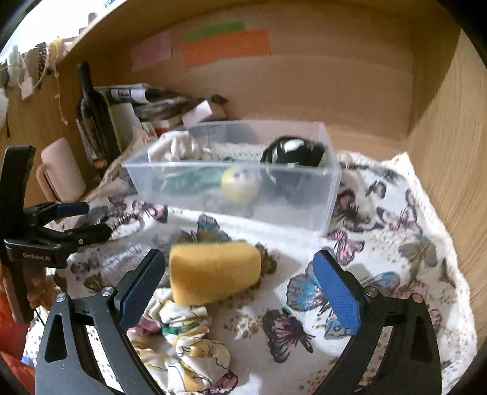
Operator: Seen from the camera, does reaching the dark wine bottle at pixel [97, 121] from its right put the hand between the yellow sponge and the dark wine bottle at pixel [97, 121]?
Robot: yes
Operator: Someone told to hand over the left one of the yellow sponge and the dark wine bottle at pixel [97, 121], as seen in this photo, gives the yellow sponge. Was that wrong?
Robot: yes
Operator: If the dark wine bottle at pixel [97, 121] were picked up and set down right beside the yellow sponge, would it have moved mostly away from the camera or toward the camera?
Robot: toward the camera
